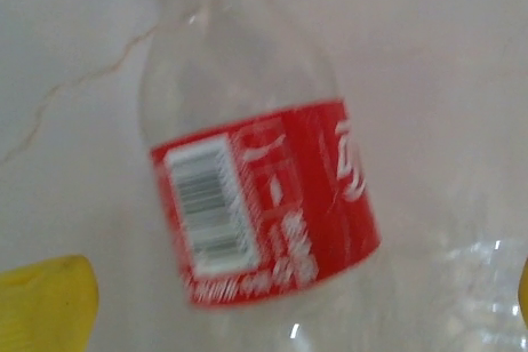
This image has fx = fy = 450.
left or right of the jaws: the red-capped bottle near <248, 181>
[A] right [B] left
[B]
What's the vertical misalignment between the gripper heading and the red-capped bottle near <248, 181>, seen in the wrist cam?
Up by 8 millimeters
Distance from the jaw tips to the red-capped bottle near <248, 181> along the approach axis?
[A] 43 millimeters [B] 77 millimeters [C] 138 millimeters [D] 24 millimeters
[D]
